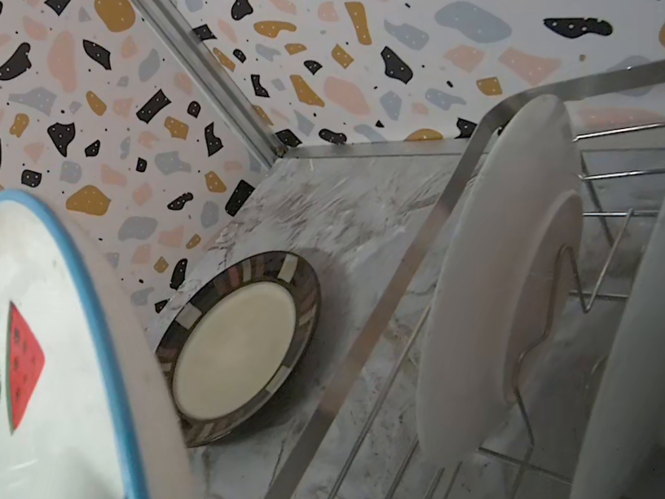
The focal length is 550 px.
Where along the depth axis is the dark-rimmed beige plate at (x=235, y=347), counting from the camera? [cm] 56.0cm from the camera.
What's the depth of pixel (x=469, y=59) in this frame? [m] The depth is 0.564m.
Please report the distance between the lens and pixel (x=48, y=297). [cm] It's about 12.0cm away.
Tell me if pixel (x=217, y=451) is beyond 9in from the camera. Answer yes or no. yes
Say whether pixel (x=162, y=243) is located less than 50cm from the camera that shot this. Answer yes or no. no
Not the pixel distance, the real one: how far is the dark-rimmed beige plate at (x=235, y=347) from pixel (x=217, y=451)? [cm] I'd say 10.3cm.
